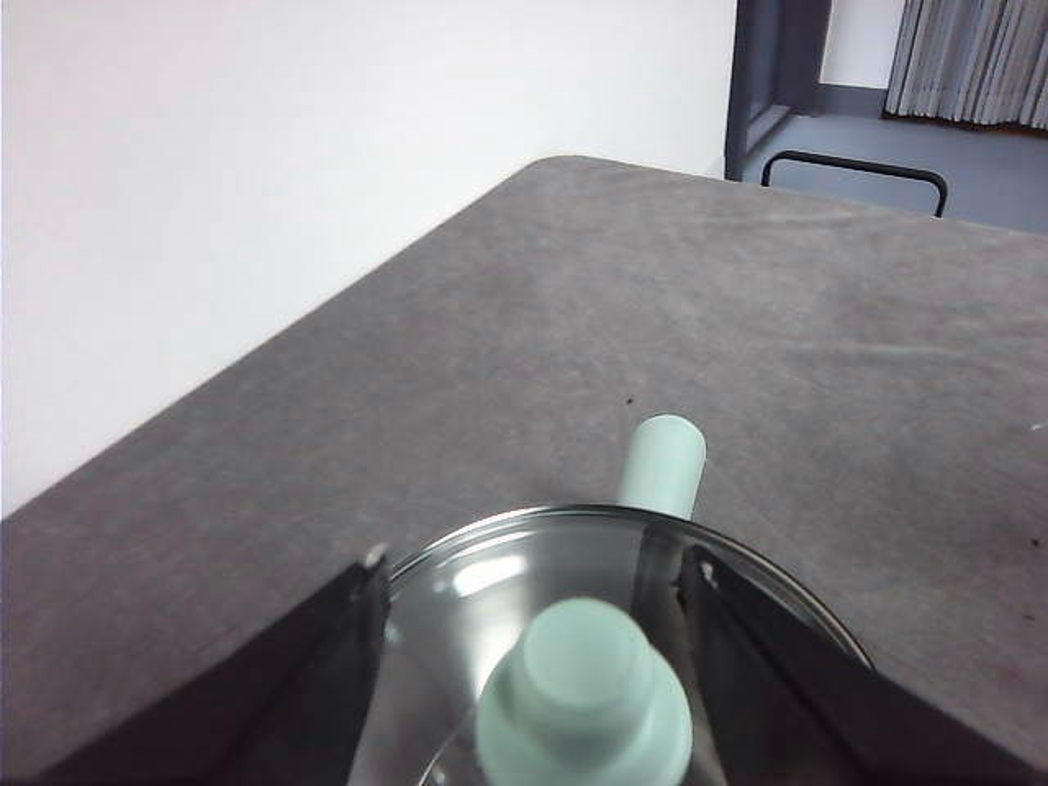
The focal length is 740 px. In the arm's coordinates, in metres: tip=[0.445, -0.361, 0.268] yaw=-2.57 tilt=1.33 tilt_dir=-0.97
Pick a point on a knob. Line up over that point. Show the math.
Knob: pixel (585, 690)
Spot straight below the gripper: (576, 766)
Gap right in the picture ≈ 0.003 m
Gap up in the picture ≈ 0.010 m
Picture right, in the arm's axes = (cos(yaw), sin(yaw)) = (cos(-2.57), sin(-2.57)) = (-0.841, -0.541)
Picture up, in the arm's axes = (-sin(yaw), cos(yaw)) = (0.541, -0.841)
Move = gap right × picture right + gap up × picture up = 0.003 × (-0.841, -0.541) + 0.010 × (0.541, -0.841) = (0.003, -0.010) m
Goal = tip + move = (0.445, -0.361) + (0.003, -0.010) = (0.448, -0.371) m
Length of the move = √(0.003² + (-0.010)²) = 0.010 m
Lined up before the move (within 0.02 m)? 0.010 < 0.02, so yes
